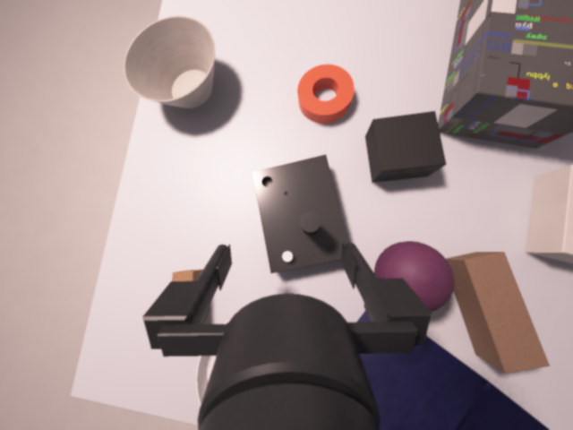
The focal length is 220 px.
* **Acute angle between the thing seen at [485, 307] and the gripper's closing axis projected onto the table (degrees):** 78
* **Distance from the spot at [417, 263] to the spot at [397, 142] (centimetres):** 12.4
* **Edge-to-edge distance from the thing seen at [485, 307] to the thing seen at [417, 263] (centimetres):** 1.6
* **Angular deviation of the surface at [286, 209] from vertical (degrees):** 90
